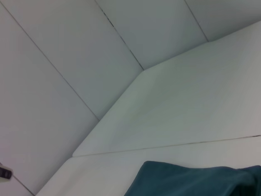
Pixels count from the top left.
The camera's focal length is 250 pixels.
1. How far into the scene is the shirt at (192, 181), counting from the camera?
1: 0.094 meters 2: 0.205 meters 3: 0.448 meters
3: 0.448 meters
2. If I'm looking through this camera, how far away is point (125, 77)?
1: 1.920 meters 2: 3.001 meters 3: 1.228 meters
3: 1.228 meters
3. Which of point (165, 76) and point (137, 48) is at the front, depth-wise?
1: point (137, 48) 2: point (165, 76)
2: point (165, 76)
4. camera to point (205, 101) distance pls
1: 0.654 meters 2: 0.373 meters 3: 0.213 meters 4: 1.147 meters
1: 0.654 meters
5. Say the depth of point (146, 86).
1: 1.066 meters 2: 2.246 meters 3: 4.732 meters 4: 0.506 meters
1: 1.066 meters
6. how far point (52, 123) from point (137, 48)
1: 0.203 meters 2: 0.541 meters 3: 0.332 meters
2: 0.541 meters
7. What is the distance between the shirt at (192, 181) and point (205, 101), measured point to point?
1: 0.775 meters 2: 0.262 meters 3: 0.377 meters 4: 0.540 meters
2: 0.262 meters
8. Let me know the depth of point (250, 97).
1: 0.357 meters 2: 0.831 meters 3: 1.268 meters 4: 0.545 meters
4: 0.545 meters
